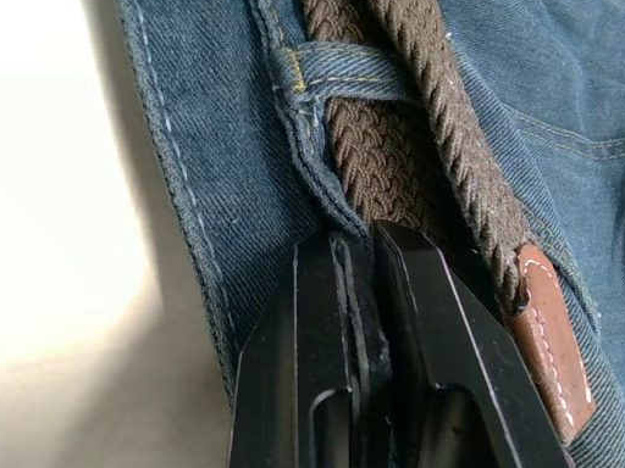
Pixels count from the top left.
Give the depth of the spot at pixel (4,240) relative to the camera.
Options: 4 centimetres | 14 centimetres | 25 centimetres | 8 centimetres

8 centimetres

which one is more distant the spot at pixel (429,284) or the spot at pixel (584,121)
Options: the spot at pixel (429,284) | the spot at pixel (584,121)

the spot at pixel (584,121)

How far is the spot at pixel (105,262) from me, looking through this camera?
Options: 8 centimetres | 32 centimetres | 16 centimetres

8 centimetres

Give the depth of the spot at pixel (86,68) relative to the camera.
Options: 3 centimetres | 6 centimetres | 4 centimetres | 9 centimetres

9 centimetres

Find the distance between the spot at pixel (574,402) and the camera.
Options: 8 centimetres | 5 centimetres | 22 centimetres | 14 centimetres

8 centimetres

How much distance lies between the spot at pixel (105,262) and the spot at pixel (429,284), point to point?
Options: 2 centimetres | 5 centimetres | 3 centimetres | 1 centimetre

5 centimetres

The spot at pixel (411,267) closer than 10 centimetres to the lens?
Options: No | Yes

Yes

